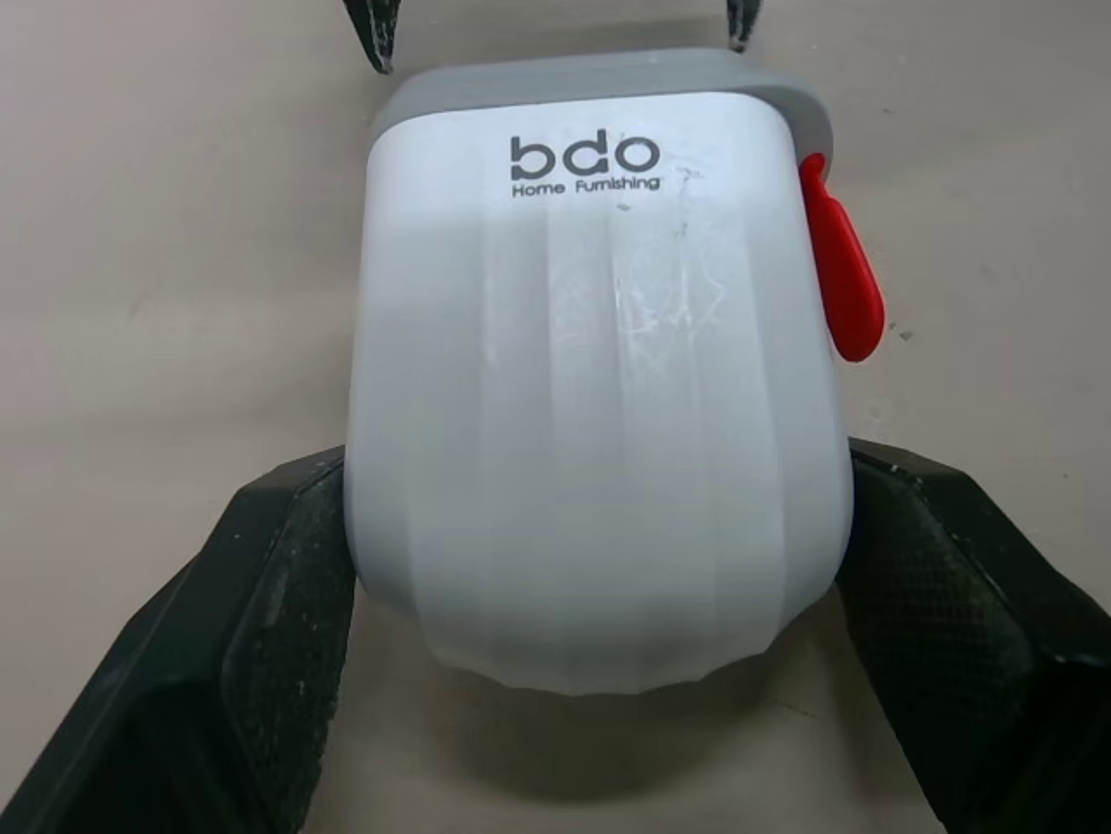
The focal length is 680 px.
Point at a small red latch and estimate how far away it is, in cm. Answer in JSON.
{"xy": [851, 291], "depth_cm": 9.5}
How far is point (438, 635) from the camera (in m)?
0.07
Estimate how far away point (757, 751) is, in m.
0.09
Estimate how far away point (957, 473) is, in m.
0.07
